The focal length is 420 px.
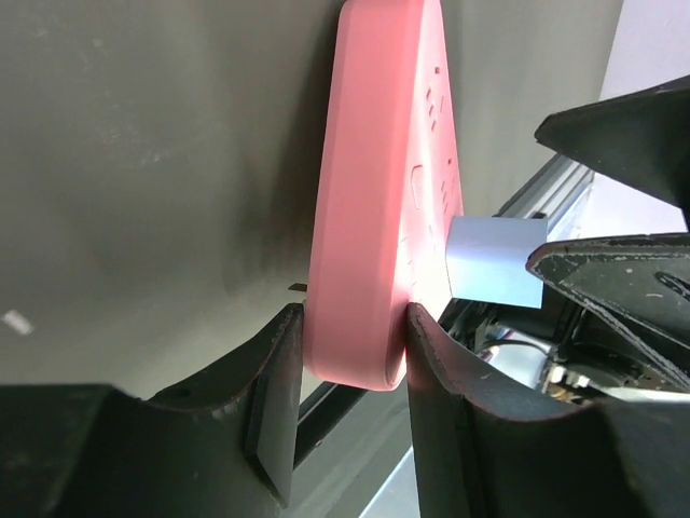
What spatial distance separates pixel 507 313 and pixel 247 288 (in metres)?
0.279

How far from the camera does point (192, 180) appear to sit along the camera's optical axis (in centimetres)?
12.9

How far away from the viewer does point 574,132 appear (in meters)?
0.188

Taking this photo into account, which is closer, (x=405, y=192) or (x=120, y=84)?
(x=120, y=84)

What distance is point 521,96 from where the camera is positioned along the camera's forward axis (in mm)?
305

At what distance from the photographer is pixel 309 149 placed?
0.162 m

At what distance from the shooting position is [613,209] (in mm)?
591

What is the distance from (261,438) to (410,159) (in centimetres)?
9.2

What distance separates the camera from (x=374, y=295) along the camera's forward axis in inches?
5.11

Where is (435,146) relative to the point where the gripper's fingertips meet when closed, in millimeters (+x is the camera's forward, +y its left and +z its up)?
(5, -30, 61)

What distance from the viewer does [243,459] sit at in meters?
0.067

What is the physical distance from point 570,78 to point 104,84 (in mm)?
405

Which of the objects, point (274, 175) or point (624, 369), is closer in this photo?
point (274, 175)

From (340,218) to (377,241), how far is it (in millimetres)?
14

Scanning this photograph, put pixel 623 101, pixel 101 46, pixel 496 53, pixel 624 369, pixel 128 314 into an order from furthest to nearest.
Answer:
pixel 624 369, pixel 496 53, pixel 623 101, pixel 128 314, pixel 101 46

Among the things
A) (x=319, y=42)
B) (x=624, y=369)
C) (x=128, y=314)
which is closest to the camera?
(x=128, y=314)

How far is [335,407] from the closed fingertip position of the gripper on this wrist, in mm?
128

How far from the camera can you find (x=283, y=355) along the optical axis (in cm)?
10.1

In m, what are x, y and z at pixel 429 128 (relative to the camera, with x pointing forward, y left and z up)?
(0.146, -0.028, 0.045)

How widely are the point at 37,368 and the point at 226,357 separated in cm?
5.9

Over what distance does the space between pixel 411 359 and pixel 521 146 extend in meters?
0.282

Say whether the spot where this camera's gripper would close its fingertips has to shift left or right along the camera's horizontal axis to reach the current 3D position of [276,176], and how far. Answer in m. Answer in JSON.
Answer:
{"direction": "left", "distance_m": 0.028}

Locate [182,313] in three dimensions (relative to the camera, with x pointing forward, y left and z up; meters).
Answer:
(0.142, 0.057, -0.018)

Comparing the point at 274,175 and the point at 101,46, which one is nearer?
the point at 101,46

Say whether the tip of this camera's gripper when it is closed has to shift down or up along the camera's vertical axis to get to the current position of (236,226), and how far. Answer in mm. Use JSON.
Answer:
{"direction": "up", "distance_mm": 31}

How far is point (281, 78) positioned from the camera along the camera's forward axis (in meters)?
0.141

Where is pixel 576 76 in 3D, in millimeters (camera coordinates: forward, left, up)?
(393, -213, 173)
